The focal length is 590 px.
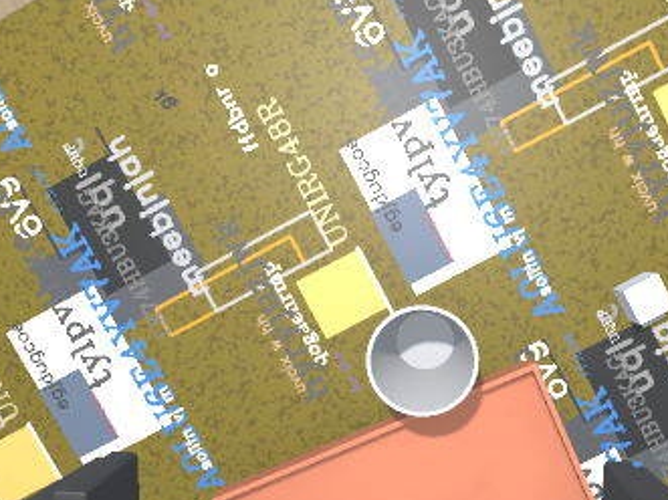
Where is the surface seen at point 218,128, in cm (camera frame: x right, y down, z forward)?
(-8.9, -9.6, 51.1)

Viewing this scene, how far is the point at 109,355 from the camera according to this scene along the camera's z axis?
0.53 metres

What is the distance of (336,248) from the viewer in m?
0.49

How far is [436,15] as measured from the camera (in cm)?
47.9

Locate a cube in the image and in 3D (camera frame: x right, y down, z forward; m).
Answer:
[642,297], at (0.237, 0.036, 0.422)

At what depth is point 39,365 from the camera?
0.54 m

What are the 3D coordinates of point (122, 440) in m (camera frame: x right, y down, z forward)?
(-0.179, 0.167, 0.529)

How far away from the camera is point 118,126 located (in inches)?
20.72

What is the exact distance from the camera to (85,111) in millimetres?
531

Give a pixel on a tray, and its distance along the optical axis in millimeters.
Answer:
(428, 498), 478 millimeters

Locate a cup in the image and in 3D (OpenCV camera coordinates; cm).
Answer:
(422, 361), at (7.5, 9.4, 47.8)

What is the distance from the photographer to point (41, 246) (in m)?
0.54

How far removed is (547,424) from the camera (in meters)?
0.46
